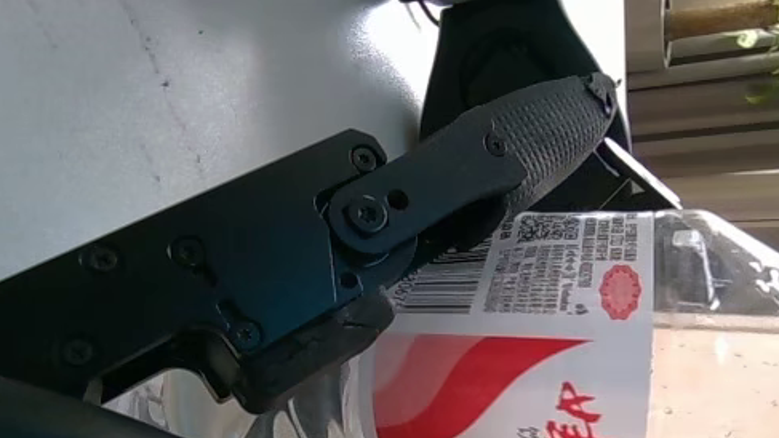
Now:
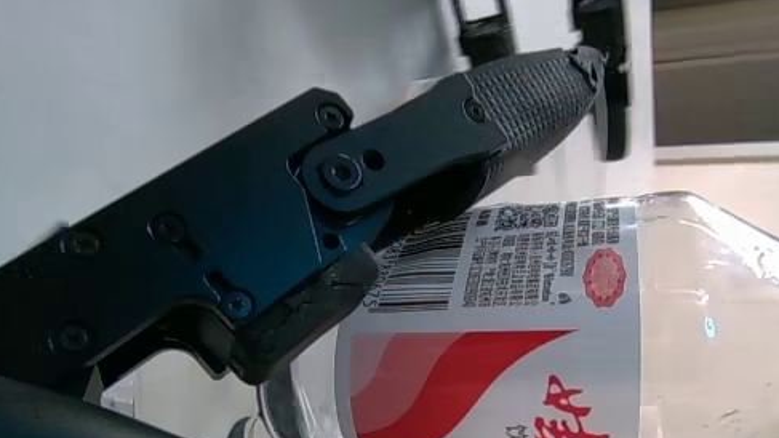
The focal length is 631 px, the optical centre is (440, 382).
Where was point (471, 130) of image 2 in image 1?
moved
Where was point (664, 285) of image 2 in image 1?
moved
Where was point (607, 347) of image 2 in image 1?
moved
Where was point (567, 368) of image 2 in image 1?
moved
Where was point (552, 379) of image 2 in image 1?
moved
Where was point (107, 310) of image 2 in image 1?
on the gripper
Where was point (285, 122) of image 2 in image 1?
on the gripper
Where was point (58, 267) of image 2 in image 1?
on the gripper
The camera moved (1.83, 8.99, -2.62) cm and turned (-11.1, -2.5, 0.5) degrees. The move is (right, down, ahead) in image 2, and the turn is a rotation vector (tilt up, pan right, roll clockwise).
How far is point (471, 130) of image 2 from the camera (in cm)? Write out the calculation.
Same point in image 1: it moved, so can't triangulate
Depth by eye ≈ 9.1 cm
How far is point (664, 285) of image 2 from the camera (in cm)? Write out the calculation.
Same point in image 1: it moved, so can't triangulate
Depth by eye ≈ 9.4 cm
